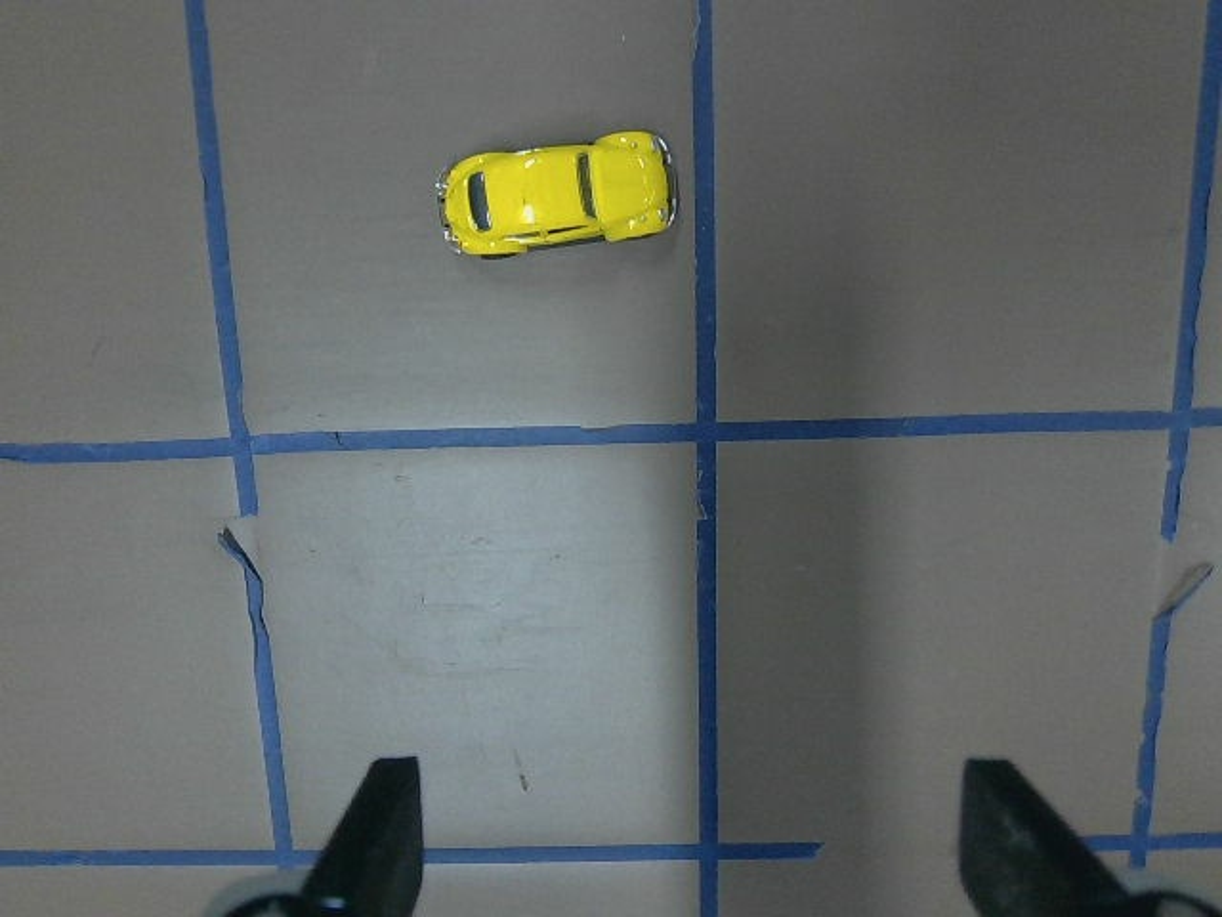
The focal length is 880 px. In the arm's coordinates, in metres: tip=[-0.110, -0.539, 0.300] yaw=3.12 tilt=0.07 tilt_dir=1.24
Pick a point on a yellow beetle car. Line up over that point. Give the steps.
Yellow beetle car: at (608, 190)
Spot straight below the gripper: (653, 469)
Offset right in the image ≈ -0.022 m
Offset up in the image ≈ 0.137 m
Image right, in the arm's axes = (cos(yaw), sin(yaw)) = (cos(3.12), sin(3.12)) = (-1.000, 0.022)
Image up, in the arm's axes = (-sin(yaw), cos(yaw)) = (-0.022, -1.000)
Move = offset right × image right + offset up × image up = -0.022 × (-1.000, 0.022) + 0.137 × (-0.022, -1.000) = (0.019, -0.137) m
Target = tip + move = (-0.110, -0.539) + (0.019, -0.137) = (-0.091, -0.676) m
Distance to move = √(0.019² + (-0.137)²) = 0.138 m
Already lined up (within 0.02 m)? 0.138 ≥ 0.02, so no
